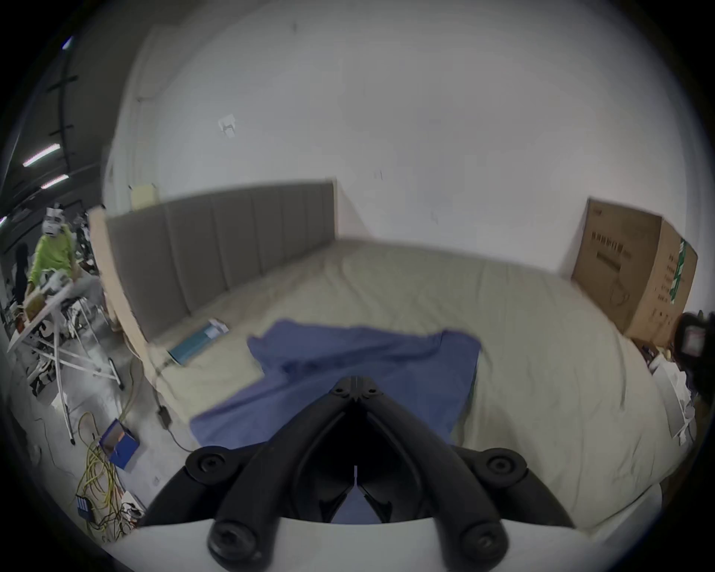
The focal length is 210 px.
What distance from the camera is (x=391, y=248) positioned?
109.2 centimetres

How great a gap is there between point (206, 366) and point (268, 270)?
0.519 metres

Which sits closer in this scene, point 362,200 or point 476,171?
point 476,171

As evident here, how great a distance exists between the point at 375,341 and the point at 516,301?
21.20 inches

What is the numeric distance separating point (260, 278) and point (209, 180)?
1.784m

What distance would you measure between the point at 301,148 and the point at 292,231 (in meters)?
0.732

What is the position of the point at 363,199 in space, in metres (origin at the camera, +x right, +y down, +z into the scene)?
(0.034, -0.523, 1.192)

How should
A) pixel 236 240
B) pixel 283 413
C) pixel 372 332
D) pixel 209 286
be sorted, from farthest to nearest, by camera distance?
pixel 236 240, pixel 209 286, pixel 372 332, pixel 283 413

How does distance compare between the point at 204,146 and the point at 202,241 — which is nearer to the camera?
the point at 202,241

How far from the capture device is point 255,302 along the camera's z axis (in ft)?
1.923

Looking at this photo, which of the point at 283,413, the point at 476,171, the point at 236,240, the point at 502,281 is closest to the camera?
the point at 283,413

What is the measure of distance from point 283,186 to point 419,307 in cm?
71.2

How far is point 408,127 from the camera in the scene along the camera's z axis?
0.916 metres

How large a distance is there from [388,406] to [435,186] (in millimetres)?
1175

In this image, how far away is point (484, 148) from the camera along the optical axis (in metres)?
0.812

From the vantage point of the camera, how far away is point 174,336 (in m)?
0.407

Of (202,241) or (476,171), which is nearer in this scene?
(202,241)

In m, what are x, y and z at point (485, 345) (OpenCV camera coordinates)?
(0.290, 0.134, 0.416)

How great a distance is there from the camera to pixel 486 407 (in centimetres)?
27.5

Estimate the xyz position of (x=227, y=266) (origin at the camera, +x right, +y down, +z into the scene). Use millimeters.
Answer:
(-434, -69, 618)

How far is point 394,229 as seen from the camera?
119.8 centimetres

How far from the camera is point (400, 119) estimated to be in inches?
35.77

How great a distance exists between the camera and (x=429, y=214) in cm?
108.7
